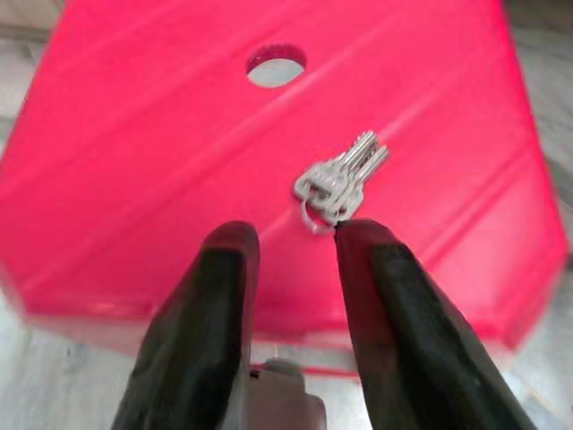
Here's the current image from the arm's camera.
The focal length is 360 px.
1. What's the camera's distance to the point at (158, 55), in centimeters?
19.6 cm
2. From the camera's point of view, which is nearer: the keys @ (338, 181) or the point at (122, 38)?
The keys @ (338, 181)
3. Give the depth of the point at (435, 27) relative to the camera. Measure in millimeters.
200 mm
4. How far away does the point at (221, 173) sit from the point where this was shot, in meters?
0.165 m
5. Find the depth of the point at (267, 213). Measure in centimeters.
15.6 cm
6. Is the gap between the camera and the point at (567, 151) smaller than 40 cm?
No
